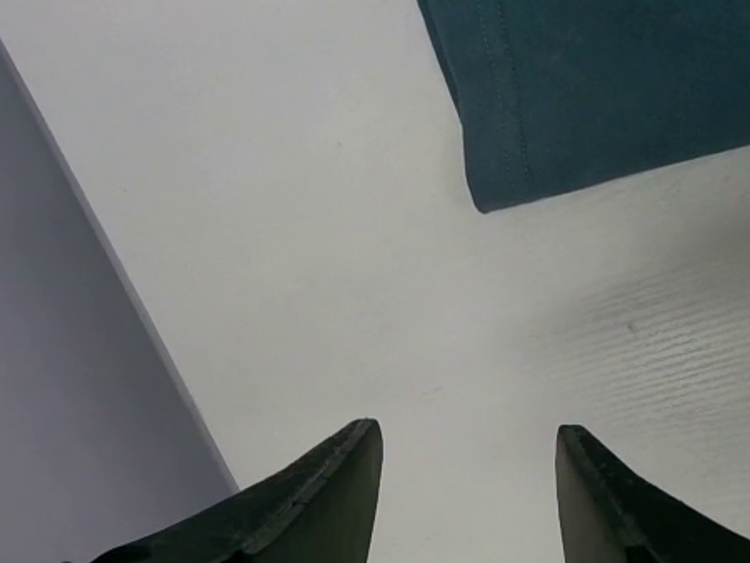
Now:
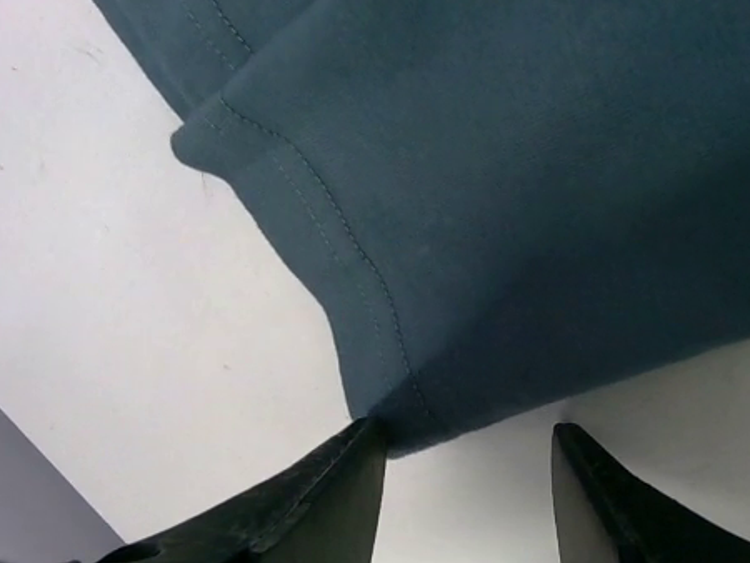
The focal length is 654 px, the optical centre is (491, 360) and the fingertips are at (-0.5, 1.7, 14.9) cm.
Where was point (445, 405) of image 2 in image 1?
[541, 165]
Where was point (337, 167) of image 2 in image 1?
out of view
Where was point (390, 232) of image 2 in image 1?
[535, 40]
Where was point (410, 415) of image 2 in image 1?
[515, 173]
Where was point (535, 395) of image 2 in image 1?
[606, 168]
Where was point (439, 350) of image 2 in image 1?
[547, 126]
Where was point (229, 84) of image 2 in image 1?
out of view
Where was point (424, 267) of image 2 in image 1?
[550, 69]
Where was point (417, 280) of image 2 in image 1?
[542, 78]
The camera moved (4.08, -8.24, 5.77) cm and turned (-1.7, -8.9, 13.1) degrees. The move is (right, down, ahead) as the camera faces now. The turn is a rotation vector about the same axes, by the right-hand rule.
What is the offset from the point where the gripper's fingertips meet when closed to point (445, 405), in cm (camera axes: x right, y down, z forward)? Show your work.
In image 1: (541, 165)
Lens distortion: small
Without the rotation = (541, 165) rotated by (1.7, 8.9, -13.1) degrees = (596, 122)
Shift in y = 122 - 405 = -283 px
Pixels from centre = 122 - 360 = -238 px
Depth = (focal length * move down - pixels from centre * move ahead) / shift = (654 * (-8.24) - (-238) * 5.77) / (-283) = (-5388.96 - (-1373.26)) / (-283) = -4015.7 / (-283) = 14.2 cm
Right of the camera = (x - centre x) * depth / focal length = (445 - 491) * 14.2 / 654 = -1.0 cm
Down from the camera = (y - centre y) * depth / focal length = (405 - 360) * 14.2 / 654 = 1.0 cm
From the fingertips = (right, down, depth) - fingertips = (-1.0, 1.0, 14.2) - (-0.5, 1.7, 14.9) = (-0.5, -0.7, -0.7) cm
Would closing now pinch that exact spot? maybe
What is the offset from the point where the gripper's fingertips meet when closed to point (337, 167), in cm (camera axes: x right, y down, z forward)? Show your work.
In image 1: out of view, so can't triangulate
Depth by eye: about 13.0 cm
Right of the camera = (x - centre x) * depth / focal length = (337 - 491) * 13.0 / 654 = -3.1 cm
Down from the camera = (y - centre y) * depth / focal length = (167 - 360) * 13.0 / 654 = -3.8 cm
From the fingertips = (right, down, depth) - fingertips = (-3.1, -3.8, 13.0) - (-0.5, 1.7, 14.9) = (-2.6, -5.5, -1.9) cm
Would closing now pinch that exact spot? no
